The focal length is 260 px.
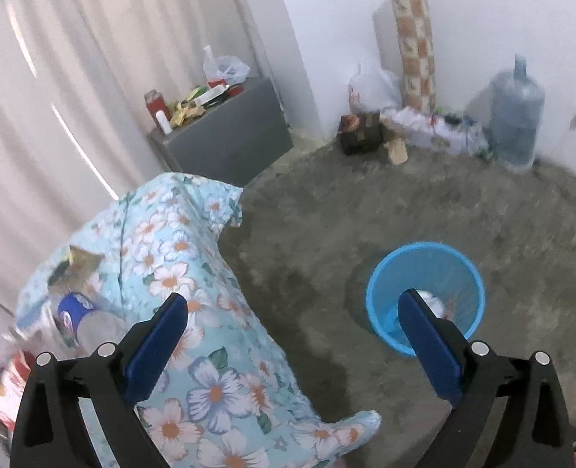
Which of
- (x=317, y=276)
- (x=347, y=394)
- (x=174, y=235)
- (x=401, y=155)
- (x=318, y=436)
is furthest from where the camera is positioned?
(x=401, y=155)

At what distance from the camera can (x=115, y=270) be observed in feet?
1.11

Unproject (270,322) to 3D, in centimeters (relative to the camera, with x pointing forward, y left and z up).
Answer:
(75.9, 5.4, -26.9)

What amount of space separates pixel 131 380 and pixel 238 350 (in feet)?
0.71

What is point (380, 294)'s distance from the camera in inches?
21.73

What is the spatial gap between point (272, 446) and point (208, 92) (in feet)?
3.88

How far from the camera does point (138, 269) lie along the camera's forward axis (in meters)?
0.34

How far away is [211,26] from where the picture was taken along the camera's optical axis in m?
0.96

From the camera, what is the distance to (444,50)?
0.85 metres

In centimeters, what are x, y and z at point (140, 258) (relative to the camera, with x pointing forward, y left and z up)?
(35.1, 22.4, -3.9)

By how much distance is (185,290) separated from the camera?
29.1 centimetres

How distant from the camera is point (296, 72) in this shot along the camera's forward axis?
1045 mm

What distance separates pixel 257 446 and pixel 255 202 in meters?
1.01

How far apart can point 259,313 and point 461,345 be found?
0.76 metres

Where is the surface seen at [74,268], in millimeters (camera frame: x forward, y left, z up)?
(293, 318, -56)

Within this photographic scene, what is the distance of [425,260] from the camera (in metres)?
0.55

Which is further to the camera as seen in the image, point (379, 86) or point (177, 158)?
point (379, 86)

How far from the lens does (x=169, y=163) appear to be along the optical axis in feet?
3.37

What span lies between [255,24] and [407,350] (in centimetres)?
139.7

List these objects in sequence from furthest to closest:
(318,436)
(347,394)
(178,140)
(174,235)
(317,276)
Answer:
(178,140) > (317,276) > (347,394) > (174,235) > (318,436)

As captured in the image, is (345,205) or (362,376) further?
(345,205)

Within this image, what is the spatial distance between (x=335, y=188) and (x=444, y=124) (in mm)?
595

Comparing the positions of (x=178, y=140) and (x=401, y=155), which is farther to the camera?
(x=401, y=155)
